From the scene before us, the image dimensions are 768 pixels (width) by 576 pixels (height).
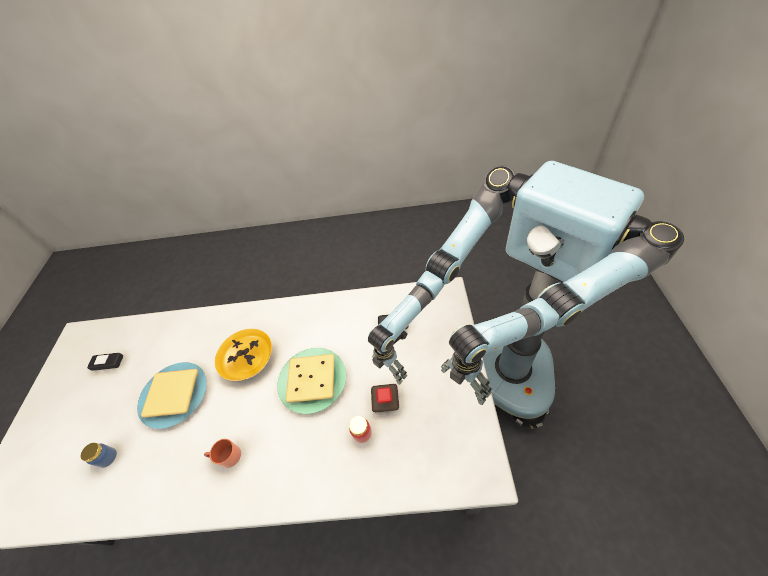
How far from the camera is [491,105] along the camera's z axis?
2.66 m

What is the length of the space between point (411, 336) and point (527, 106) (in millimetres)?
2049

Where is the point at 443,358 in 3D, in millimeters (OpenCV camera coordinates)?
(257, 305, 1597)

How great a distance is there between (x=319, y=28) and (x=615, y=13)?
1805 millimetres

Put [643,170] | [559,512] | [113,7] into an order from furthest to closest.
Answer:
[643,170] → [113,7] → [559,512]

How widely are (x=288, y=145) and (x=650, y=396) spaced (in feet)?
9.53

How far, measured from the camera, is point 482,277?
9.070ft

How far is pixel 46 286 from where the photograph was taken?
3224 mm

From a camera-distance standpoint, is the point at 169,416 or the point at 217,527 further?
the point at 169,416

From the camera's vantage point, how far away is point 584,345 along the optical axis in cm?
234.8

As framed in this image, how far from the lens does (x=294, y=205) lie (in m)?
3.25

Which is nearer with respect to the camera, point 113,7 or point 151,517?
point 151,517

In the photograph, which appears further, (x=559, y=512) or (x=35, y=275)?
(x=35, y=275)

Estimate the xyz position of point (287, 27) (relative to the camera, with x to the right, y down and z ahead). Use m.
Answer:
(-0.577, -1.556, 2.208)

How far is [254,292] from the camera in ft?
9.58

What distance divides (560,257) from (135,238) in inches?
144.36

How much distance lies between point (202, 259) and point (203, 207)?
1.479 ft

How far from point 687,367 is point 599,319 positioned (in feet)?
1.72

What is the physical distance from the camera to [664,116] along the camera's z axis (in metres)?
2.32

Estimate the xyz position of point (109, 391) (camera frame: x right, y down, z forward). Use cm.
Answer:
(-124.6, 47.0, 167.8)

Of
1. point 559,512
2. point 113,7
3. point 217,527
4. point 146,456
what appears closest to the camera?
point 217,527

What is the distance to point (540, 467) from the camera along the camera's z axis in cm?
195.9

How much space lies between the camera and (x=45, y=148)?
8.869ft
